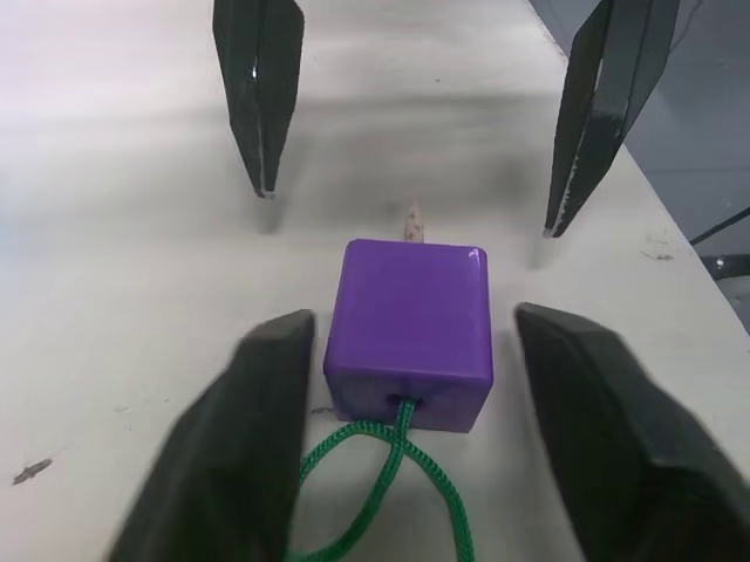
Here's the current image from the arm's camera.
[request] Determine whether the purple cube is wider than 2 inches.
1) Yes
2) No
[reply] 2
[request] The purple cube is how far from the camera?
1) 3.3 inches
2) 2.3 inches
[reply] 1
